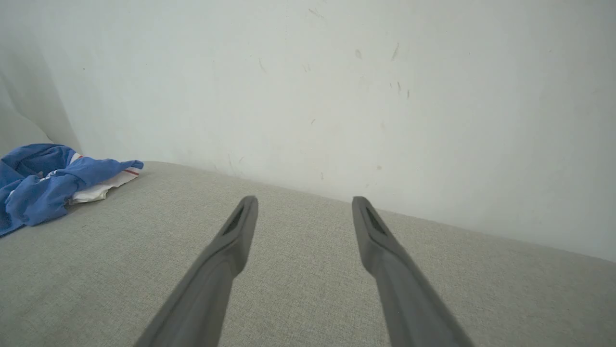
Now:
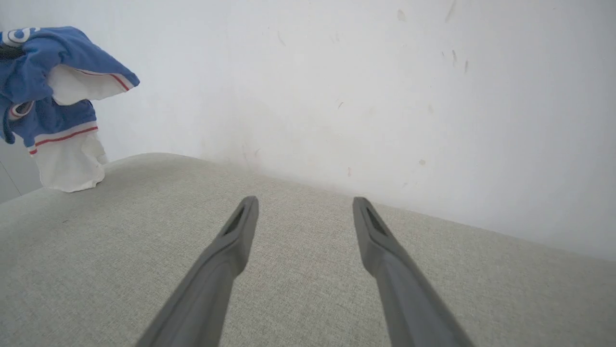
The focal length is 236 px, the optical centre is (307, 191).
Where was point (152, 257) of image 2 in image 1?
[169, 249]
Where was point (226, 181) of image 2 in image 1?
[218, 187]
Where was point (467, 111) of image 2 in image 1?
[410, 128]
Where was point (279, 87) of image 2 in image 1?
[260, 105]
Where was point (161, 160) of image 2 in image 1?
[155, 168]
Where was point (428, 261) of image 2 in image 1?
hidden
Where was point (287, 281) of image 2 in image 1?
[275, 260]
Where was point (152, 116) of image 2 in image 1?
[138, 125]
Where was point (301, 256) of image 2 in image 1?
[284, 243]
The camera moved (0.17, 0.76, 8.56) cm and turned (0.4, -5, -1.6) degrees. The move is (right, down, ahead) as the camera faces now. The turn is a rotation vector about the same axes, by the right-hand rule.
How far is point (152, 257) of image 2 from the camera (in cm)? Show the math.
Same point in image 1: (169, 249)
Lens distortion: small
Without the rotation = (169, 249) rotated by (-0.4, 5, 1.6) degrees = (194, 245)
Disparity in x = 194 − 152 = 42 px
Pixels from centre = 194 − 307 = -113 px
Depth = (focal length × move right − pixels from centre × move ahead) ÷ disparity = (236 × 0.17 − (-113) × 8.56) ÷ 42 = (40.12 − (-967.28)) ÷ 42 = 1007.4 ÷ 42 = 24.0 cm
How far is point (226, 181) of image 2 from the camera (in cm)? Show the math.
Same point in image 1: (218, 187)
Lens distortion: small
Without the rotation = (218, 187) rotated by (-0.4, 5, 1.6) degrees = (241, 187)
Disparity in x = 241 − 226 = 15 px
Pixels from centre = 241 − 307 = -66 px
Depth = (focal length × move right − pixels from centre × move ahead) ÷ disparity = (236 × 0.17 − (-66) × 8.56) ÷ 15 = (40.12 − (-564.96)) ÷ 15 = 605.08 ÷ 15 = 40.3 cm
